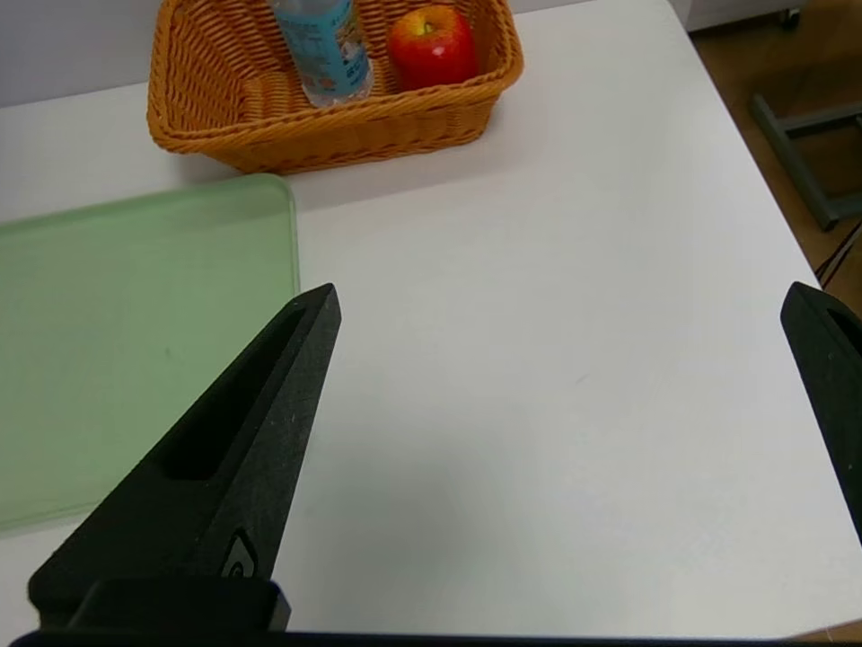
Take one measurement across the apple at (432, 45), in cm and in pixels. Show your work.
Actual span ≈ 7.3 cm
Opposite edges: (389, 52), (473, 40)
Span in the image = √((473 - 389)² + (52 - 40)²) = 85 px
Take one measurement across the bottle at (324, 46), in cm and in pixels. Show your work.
Actual span ≈ 6.1 cm
Opposite edges: (292, 56), (361, 35)
Span in the image = √((361 - 292)² + (56 - 35)²) = 72 px
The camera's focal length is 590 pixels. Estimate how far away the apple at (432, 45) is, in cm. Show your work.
Distance from the camera = focal length × actual span / span in the image = 590 × 7.3 / 85 = 50.7 cm
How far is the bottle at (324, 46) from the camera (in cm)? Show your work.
Distance from the camera = focal length × actual span / span in the image = 590 × 6.1 / 72 = 50.0 cm
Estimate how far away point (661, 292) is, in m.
0.460
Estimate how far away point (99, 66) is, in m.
0.571
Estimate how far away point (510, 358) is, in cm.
43.8
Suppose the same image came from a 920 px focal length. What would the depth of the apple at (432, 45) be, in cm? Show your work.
Distance from the camera = focal length × actual span / span in the image = 920 × 7.3 / 85 = 79.0 cm
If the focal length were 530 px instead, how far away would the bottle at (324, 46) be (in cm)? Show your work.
Distance from the camera = focal length × actual span / span in the image = 530 × 6.1 / 72 = 44.9 cm
